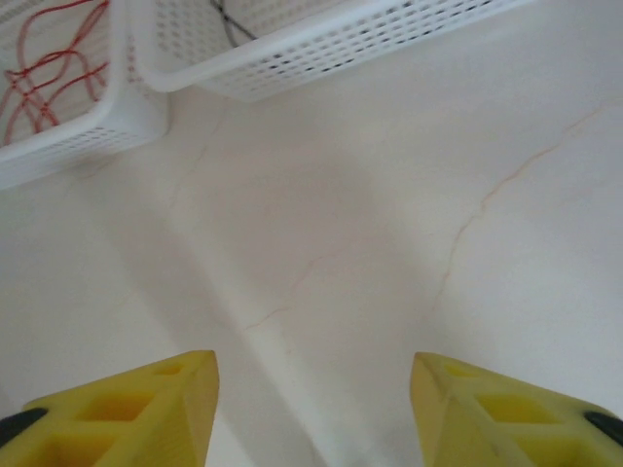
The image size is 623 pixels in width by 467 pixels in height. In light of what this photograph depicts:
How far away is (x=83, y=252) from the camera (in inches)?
16.58

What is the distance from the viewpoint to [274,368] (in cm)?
31.7

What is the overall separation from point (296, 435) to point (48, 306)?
1.049 ft

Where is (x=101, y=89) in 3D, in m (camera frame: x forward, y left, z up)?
(0.445, 0.244, 0.170)

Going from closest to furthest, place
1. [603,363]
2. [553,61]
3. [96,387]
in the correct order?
1. [96,387]
2. [603,363]
3. [553,61]

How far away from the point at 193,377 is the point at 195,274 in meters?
0.298

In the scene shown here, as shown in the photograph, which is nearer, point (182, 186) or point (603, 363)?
point (603, 363)

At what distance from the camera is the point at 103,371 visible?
382mm

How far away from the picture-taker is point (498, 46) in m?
0.295

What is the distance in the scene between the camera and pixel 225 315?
0.342m

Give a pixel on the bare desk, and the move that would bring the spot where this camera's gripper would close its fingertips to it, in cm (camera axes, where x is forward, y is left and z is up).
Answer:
(409, 224), offset (20.3, -7.6, 4.1)

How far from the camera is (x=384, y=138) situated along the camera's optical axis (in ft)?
1.039

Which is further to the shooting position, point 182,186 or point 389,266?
point 182,186

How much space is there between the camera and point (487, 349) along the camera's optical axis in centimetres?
26.3

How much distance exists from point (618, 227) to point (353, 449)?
0.783 feet

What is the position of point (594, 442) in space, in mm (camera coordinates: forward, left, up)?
(56, -42, -31)

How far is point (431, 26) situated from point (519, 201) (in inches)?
5.89

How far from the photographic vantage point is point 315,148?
338 millimetres
